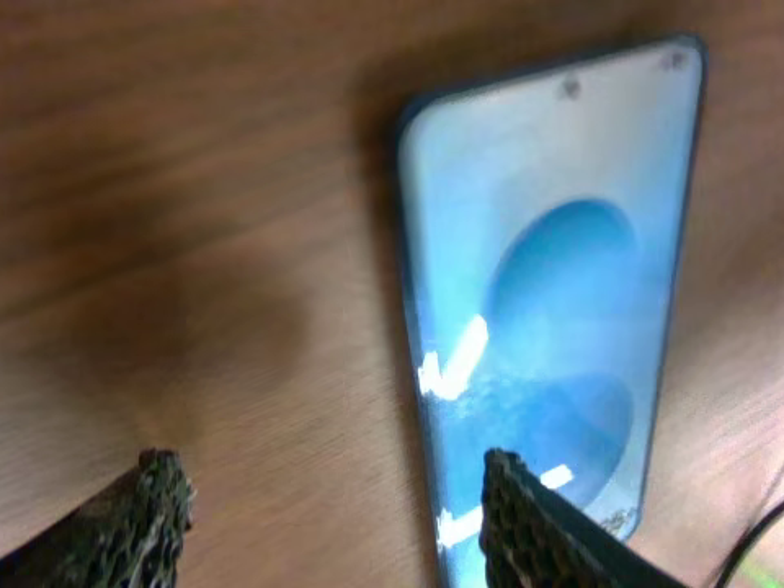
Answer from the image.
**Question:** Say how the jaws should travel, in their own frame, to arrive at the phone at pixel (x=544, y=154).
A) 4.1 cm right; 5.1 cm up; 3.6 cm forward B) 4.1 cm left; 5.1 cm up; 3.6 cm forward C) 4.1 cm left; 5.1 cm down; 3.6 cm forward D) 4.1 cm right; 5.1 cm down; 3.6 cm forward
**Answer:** A

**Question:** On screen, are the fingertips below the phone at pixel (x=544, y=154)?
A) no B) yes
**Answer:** B

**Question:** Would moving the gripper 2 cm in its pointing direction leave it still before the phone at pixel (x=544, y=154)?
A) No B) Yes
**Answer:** B

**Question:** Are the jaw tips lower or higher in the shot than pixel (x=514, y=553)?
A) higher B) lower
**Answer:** A

